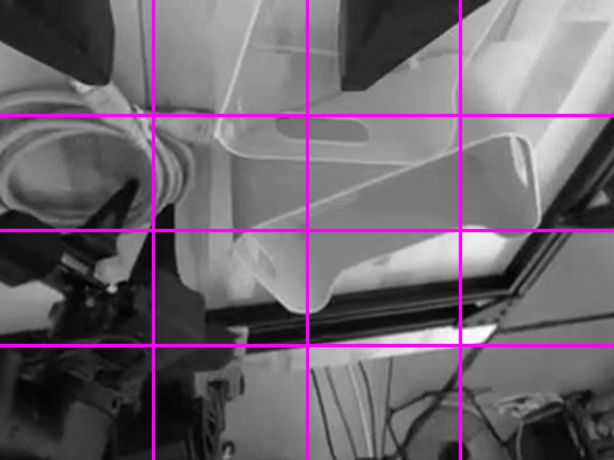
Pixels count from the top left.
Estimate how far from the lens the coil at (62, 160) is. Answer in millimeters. 450 mm
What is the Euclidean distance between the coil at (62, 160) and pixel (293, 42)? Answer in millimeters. 179 mm
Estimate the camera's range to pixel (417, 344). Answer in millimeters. 841 mm
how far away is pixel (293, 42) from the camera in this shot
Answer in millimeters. 399 mm
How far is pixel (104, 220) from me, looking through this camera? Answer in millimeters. 435 mm
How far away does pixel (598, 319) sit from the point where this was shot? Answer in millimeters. 3238 mm
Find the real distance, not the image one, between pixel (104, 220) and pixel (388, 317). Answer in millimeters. 404 mm
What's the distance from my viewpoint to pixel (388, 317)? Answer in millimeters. 757 mm
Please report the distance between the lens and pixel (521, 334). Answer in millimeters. 3194 mm
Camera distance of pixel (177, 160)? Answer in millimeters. 466 mm
